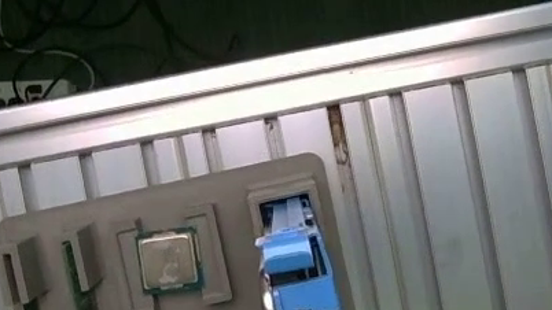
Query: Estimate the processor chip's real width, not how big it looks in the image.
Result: Roughly 3.5 cm.
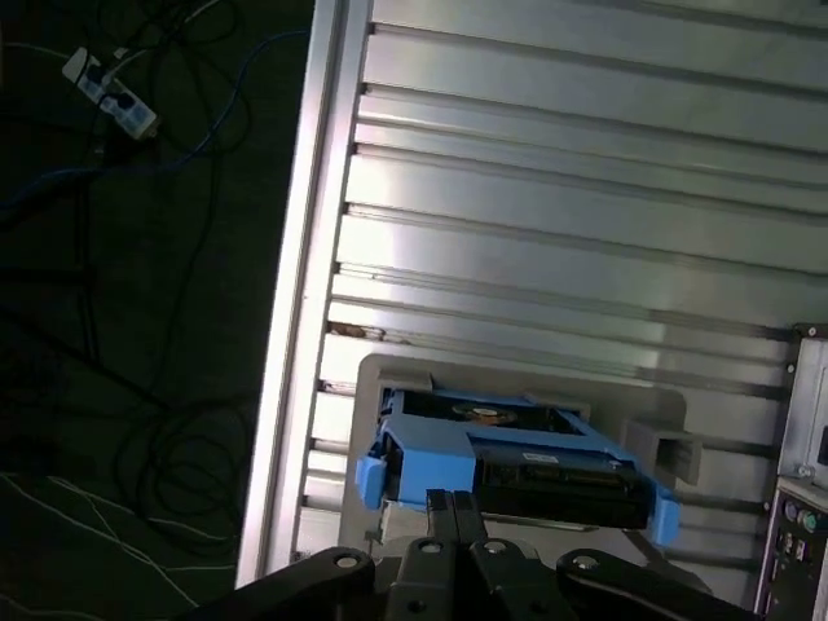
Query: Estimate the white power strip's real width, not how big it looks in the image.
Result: Roughly 7.2 cm.
